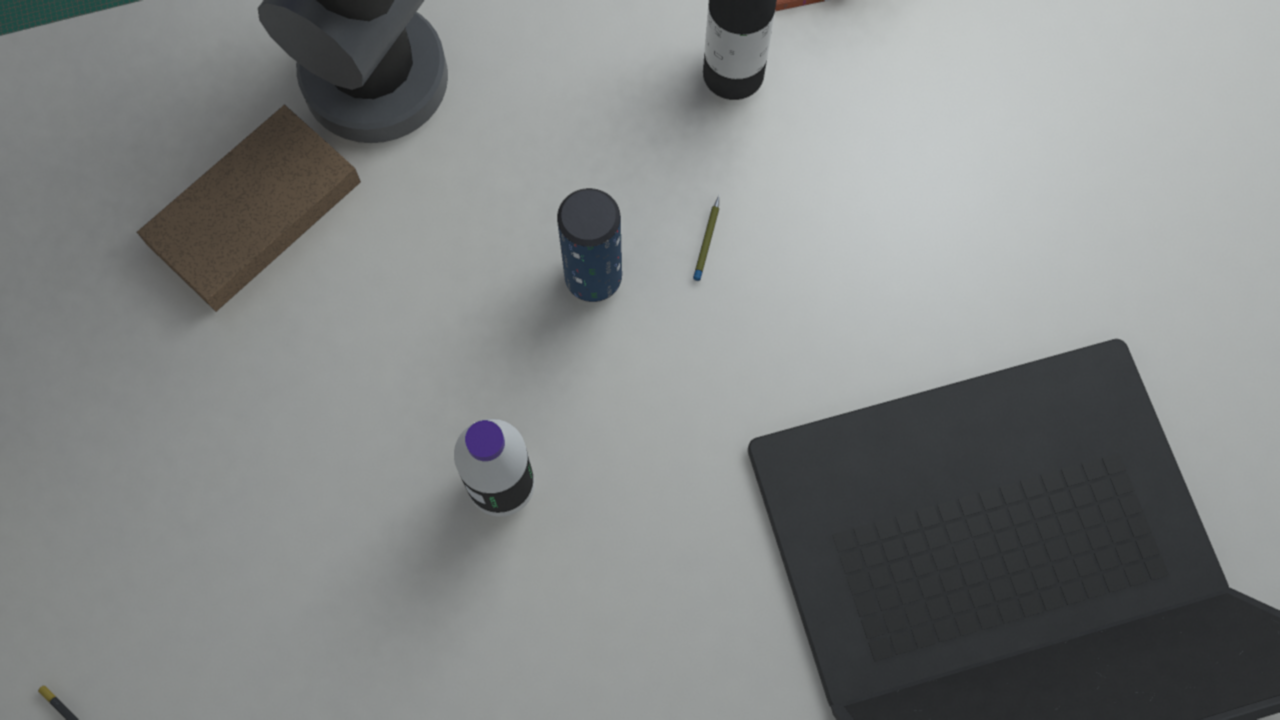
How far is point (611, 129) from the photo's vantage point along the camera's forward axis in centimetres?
133.8

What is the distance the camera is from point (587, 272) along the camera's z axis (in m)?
1.21

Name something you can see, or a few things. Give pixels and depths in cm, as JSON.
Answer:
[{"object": "pen", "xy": [706, 240], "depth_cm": 129.2}, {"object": "can", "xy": [590, 244], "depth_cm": 115.6}]

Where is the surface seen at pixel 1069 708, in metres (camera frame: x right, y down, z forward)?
(0.316, 0.256, 1.031)

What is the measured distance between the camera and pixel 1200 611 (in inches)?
45.22

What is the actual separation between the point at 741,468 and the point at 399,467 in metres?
0.30

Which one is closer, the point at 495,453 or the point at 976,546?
the point at 495,453

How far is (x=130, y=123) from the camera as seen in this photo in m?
1.34

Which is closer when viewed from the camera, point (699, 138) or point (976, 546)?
point (976, 546)

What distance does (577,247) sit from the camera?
116.3cm

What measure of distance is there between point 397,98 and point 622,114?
21.3 centimetres

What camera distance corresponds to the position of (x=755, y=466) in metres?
1.22

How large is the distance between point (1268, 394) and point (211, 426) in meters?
0.94

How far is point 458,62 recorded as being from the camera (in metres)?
1.36

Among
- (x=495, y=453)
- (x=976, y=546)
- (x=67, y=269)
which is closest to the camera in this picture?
(x=495, y=453)

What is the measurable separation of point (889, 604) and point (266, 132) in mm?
706

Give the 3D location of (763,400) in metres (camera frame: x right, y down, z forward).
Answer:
(0.110, 0.036, 1.250)

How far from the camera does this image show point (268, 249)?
1.27 m
